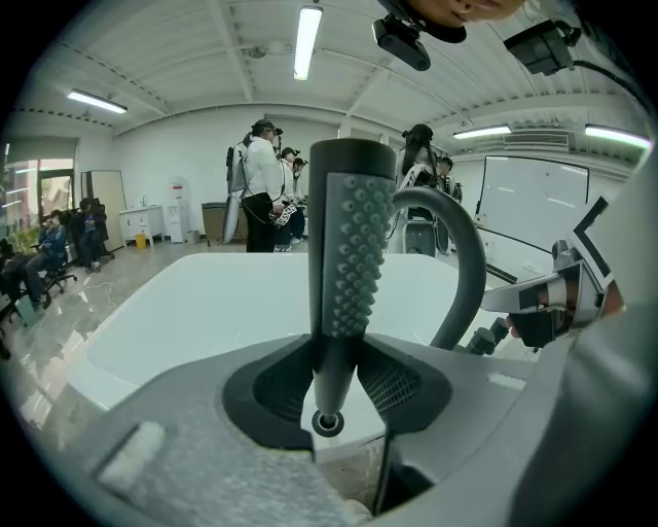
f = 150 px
Find the distance between point (x=421, y=242) and point (x=371, y=248). In inches, please. 50.8 in
Which of these two is further from the camera: point (x=235, y=279), point (x=421, y=242)? point (x=421, y=242)
Estimate the distance between the camera and point (x=361, y=269). In inches, please. 2.6 in
Point (x=371, y=248) or point (x=232, y=131): which one is farther away from the camera? point (x=232, y=131)
If I'm looking through this camera, how far away is point (x=194, y=232), in inches? 93.6 in
Measure point (x=232, y=131) to point (x=194, y=232), straight line. In inches, please. 80.7 in
